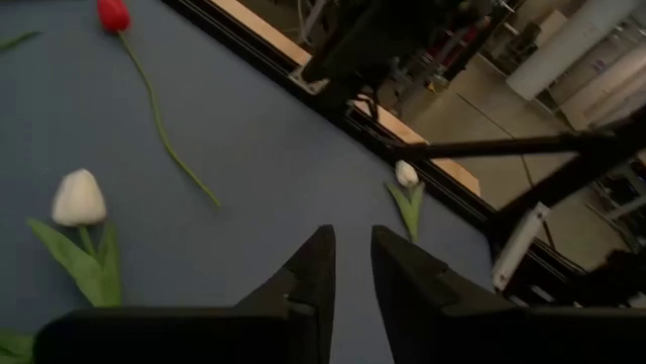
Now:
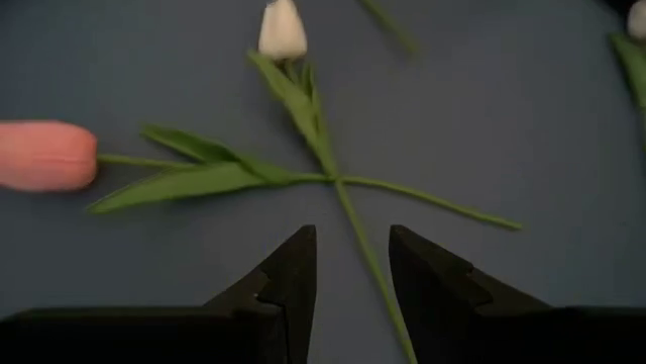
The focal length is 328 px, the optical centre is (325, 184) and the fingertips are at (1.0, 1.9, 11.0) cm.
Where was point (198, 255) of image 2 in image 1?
out of view
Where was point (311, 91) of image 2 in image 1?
[105, 254]
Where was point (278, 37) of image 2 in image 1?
[71, 205]
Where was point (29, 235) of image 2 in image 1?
out of view
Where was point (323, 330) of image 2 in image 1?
out of view
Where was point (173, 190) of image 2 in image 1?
out of view
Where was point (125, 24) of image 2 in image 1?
out of view
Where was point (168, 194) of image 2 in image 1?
out of view
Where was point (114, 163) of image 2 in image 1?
out of view
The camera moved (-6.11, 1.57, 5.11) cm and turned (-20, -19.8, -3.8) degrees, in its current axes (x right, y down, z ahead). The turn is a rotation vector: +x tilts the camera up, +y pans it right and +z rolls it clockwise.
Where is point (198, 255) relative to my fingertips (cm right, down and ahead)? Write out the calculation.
Same point in image 1: out of view, so can't triangulate
Estimated depth ≈ 19.2 cm
Right of the camera = (x - centre x) × depth / focal length = (198 - 325) × 19.2 / 328 = -7.4 cm
Down from the camera = (y - centre y) × depth / focal length = (255 - 184) × 19.2 / 328 = 4.2 cm
From the fingertips = (right, down, depth) - fingertips = (-7.4, 4.2, 19.2) - (1.0, 1.9, 11.0) = (-8.4, 2.3, 8.2) cm
Between the fingers? no
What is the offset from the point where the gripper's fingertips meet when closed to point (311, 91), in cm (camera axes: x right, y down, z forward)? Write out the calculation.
Same point in image 1: (105, 254)
Lens distortion: small
With the camera's turn undone = (105, 254) rotated by (20, 19.8, 3.8) degrees = (244, 126)
Shift in x = 244 - 311 = -67 px
Pixels from centre = 244 - 325 = -81 px
Depth = (focal length × move right - pixels from centre × move ahead) / shift = (328 × (-6.11) - (-81) × 5.11) / (-67) = (-2004.08 - (-413.91)) / (-67) = -1590.17 / (-67) = 23.7 cm
Right of the camera = (x - centre x) × depth / focal length = (311 - 325) × 23.7 / 328 = -1.0 cm
Down from the camera = (y - centre y) × depth / focal length = (91 - 184) × 23.7 / 328 = -6.7 cm
From the fingertips = (right, down, depth) - fingertips = (-1.0, -6.7, 23.7) - (1.0, 1.9, 11.0) = (-2.0, -8.6, 12.7) cm
Between the fingers? no
